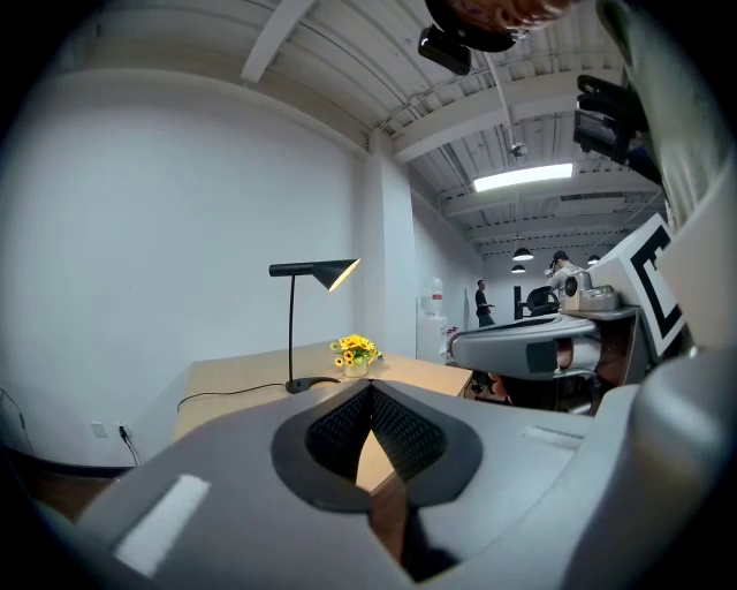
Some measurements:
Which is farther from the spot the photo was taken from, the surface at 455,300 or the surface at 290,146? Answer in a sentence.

I think the surface at 455,300.

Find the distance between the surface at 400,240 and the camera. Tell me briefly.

Estimated at 4.9 ft.

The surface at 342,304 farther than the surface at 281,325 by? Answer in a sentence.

The surface at 342,304 sits 1.1 ft further back.

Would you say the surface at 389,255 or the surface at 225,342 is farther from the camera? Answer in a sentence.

The surface at 389,255 lies farther out.

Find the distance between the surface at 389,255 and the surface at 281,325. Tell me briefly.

Around 3.2 ft, point to point.

